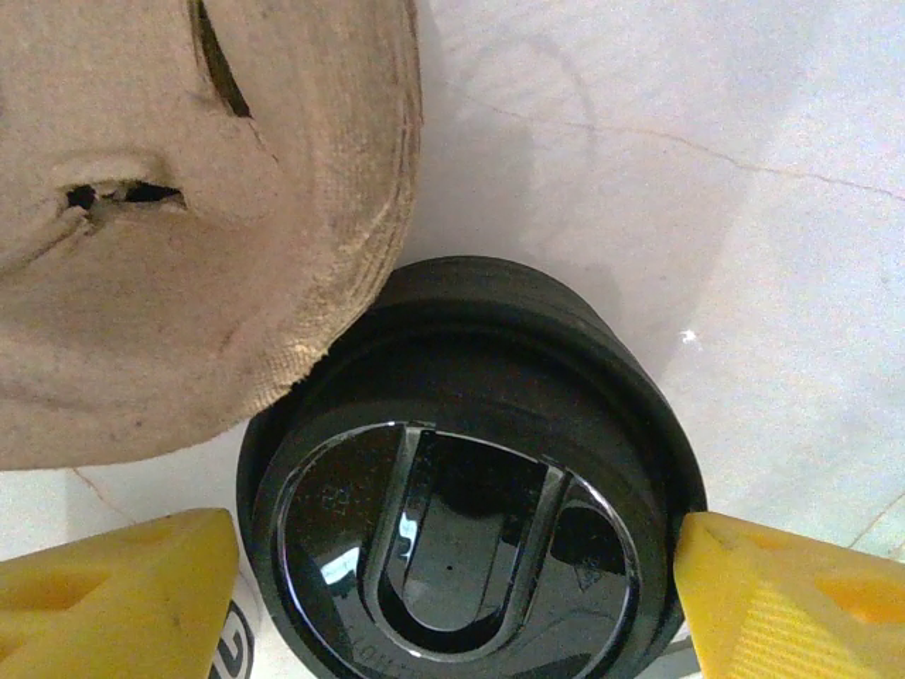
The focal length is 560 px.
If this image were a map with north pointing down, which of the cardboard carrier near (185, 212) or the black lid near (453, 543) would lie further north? The black lid
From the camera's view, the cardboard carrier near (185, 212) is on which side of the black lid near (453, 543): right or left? Left
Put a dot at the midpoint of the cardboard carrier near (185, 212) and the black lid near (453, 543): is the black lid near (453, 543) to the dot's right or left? Right
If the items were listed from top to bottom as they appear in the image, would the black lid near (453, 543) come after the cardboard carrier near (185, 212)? Yes
